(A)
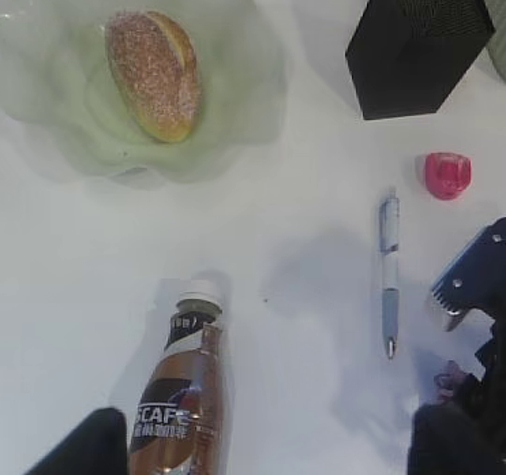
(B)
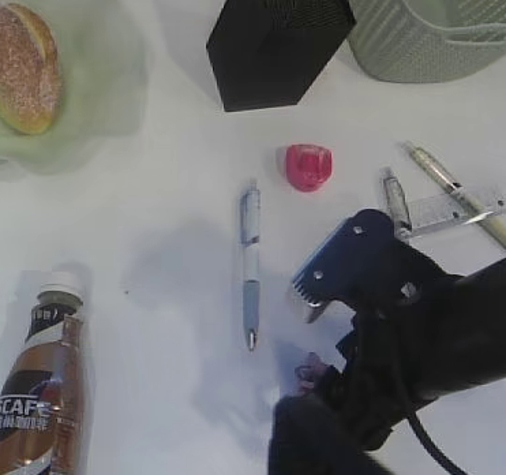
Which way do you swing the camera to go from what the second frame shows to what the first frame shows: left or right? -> left
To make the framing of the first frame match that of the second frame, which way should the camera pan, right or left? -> right
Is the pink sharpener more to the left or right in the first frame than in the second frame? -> right
